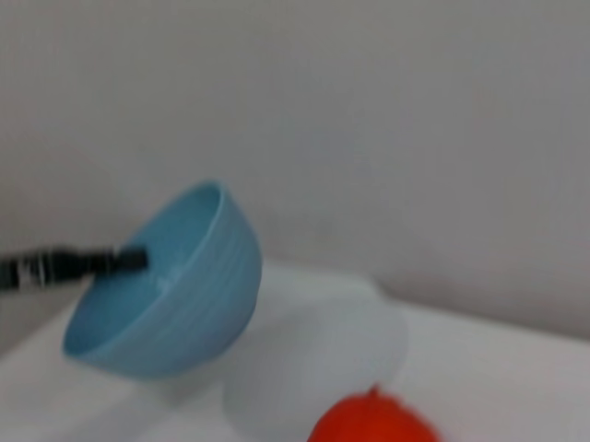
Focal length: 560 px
The depth of pixel (529, 301) is 49.8 cm.
The segment joining pixel (297, 403) and pixel (210, 89) has a length of 29.4 cm.
The image puts pixel (219, 117) at a depth of 54.1 cm.
From the lens, pixel (232, 36) is about 48.0 cm away.
From the lens, pixel (557, 282) is about 47.0 cm away.
Measured from the camera, pixel (297, 403) is 47.5 cm away.
Pixel (557, 282) lies at a distance from pixel (529, 301) of about 3.6 cm.
